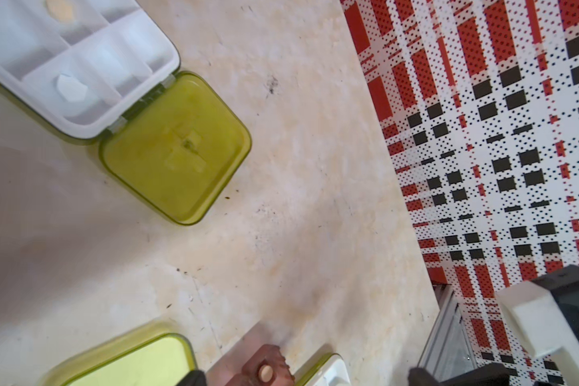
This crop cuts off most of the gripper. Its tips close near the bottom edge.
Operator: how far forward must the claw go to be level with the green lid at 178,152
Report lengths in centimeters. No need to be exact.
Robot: 13cm
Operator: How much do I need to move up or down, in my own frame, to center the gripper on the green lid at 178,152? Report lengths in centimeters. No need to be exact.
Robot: up 5cm
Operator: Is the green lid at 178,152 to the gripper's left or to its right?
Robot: left
